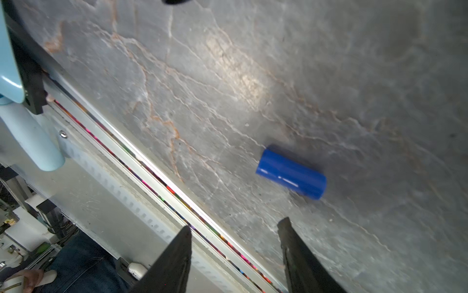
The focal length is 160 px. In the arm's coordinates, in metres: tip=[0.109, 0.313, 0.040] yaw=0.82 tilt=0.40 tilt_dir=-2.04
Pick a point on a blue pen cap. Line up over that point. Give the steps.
Blue pen cap: at (277, 168)
Spot straight below the gripper: (251, 193)
Error right in the picture ≈ 0.015 m
Error up in the picture ≈ 0.035 m
Picture right, in the arm's axes = (cos(yaw), sin(yaw)) = (cos(0.82), sin(0.82)) = (0.682, 0.731)
Picture up, in the arm's axes = (-sin(yaw), cos(yaw)) = (-0.731, 0.682)
Move = error right × picture right + error up × picture up = 0.015 × (0.682, 0.731) + 0.035 × (-0.731, 0.682) = (-0.015, 0.035) m
New position = tip + move = (0.109, 0.313) + (-0.015, 0.035) = (0.094, 0.348) m
Length of the move = √((-0.015)² + 0.035²) = 0.038 m
Lined up already (within 0.02 m)? 0.038 ≥ 0.02, so no
